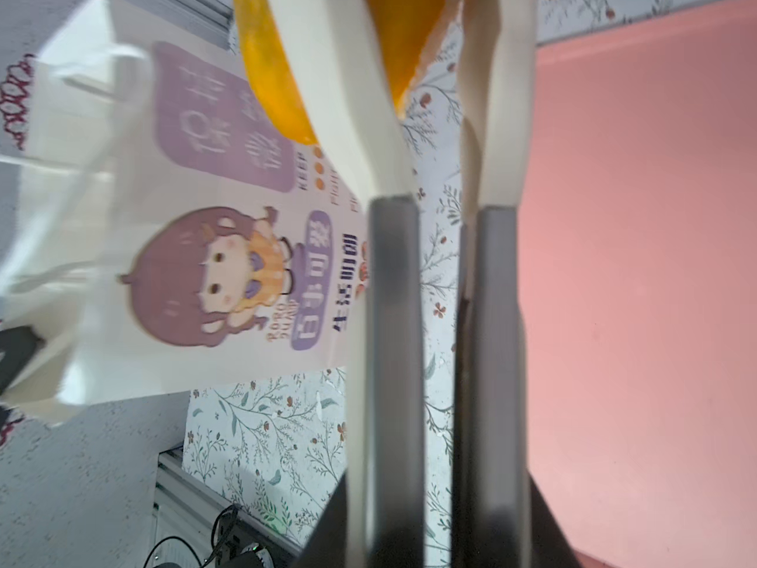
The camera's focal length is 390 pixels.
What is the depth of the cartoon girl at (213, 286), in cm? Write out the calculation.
Physical size ≈ 7.0 cm
Opposite edges: (187, 213), (231, 333)
Size in the image = √((231 - 187)² + (333 - 213)²) = 128 px
Distance = focal length × physical size / size in the image = 390 × 7.0 / 128 = 21.3 cm
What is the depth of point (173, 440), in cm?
67.8
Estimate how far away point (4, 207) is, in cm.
51.2
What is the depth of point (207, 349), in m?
0.224
